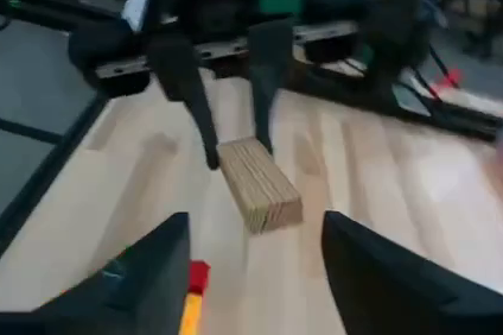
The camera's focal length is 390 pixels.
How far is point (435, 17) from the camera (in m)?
0.487
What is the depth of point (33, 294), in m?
0.272
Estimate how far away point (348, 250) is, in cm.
8.8
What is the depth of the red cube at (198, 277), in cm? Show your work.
Real size: about 2.4 cm
Opposite edges: (197, 293), (200, 260)
Size in the image = sqrt((200 - 197)^2 + (293 - 260)^2) = 33 px
Distance from the camera = focal length * real size / size in the image = 390 * 2.4 / 33 = 28.4 cm
